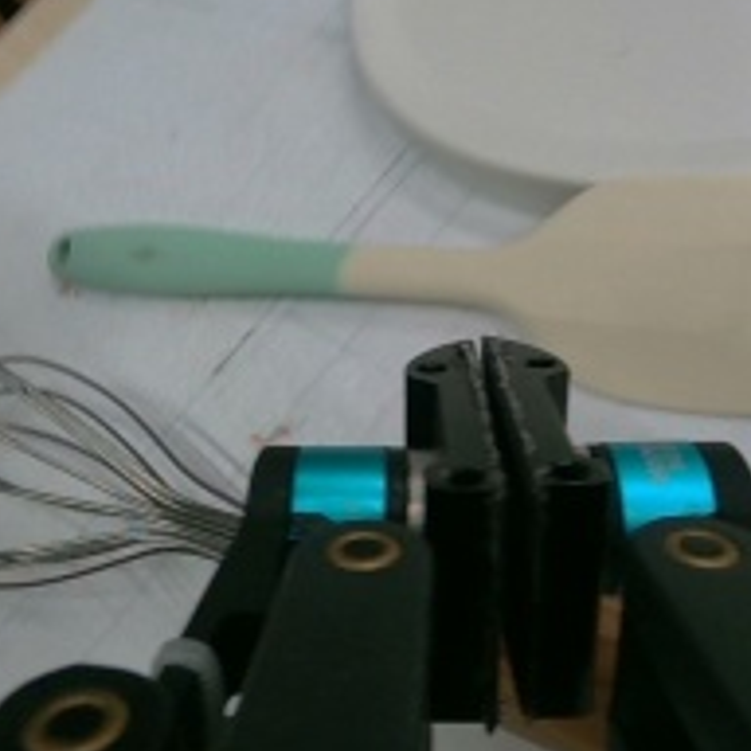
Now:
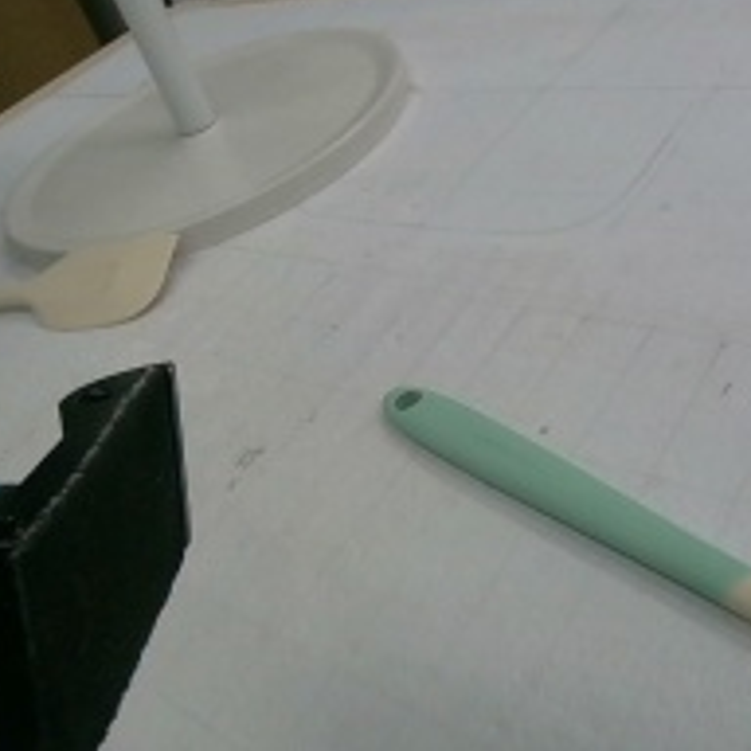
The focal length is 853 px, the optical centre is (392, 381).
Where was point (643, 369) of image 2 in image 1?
out of view
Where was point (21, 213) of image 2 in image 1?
[397, 52]
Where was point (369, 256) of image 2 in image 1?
out of view
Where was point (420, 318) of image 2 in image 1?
out of view
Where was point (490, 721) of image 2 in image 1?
out of view
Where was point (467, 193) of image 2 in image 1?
out of view
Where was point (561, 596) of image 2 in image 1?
out of view
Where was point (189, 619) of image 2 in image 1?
out of view
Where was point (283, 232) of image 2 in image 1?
out of view
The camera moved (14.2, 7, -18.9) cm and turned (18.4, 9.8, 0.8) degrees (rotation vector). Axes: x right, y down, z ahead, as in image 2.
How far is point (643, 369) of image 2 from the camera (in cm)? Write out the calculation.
In image 1: out of view, so can't triangulate
Depth ≈ 21.7 cm
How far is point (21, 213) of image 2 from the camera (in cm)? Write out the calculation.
In image 1: (397, 52)
Lens distortion: small
Corrected for the turn = (397, 52) rotated by (-18.4, -9.8, -0.8) degrees = (251, 340)
Shift in x = 251 − 21 = 230 px
Pixels from centre = 251 − 392 = -141 px
Depth = (focal length × move right − pixels from centre × move ahead) / shift = (853 × 14.2 − (-141) × (-18.9)) / 230 = (12112.6 − 2664.9) / 230 = 9447.7 / 230 = 41.1 cm
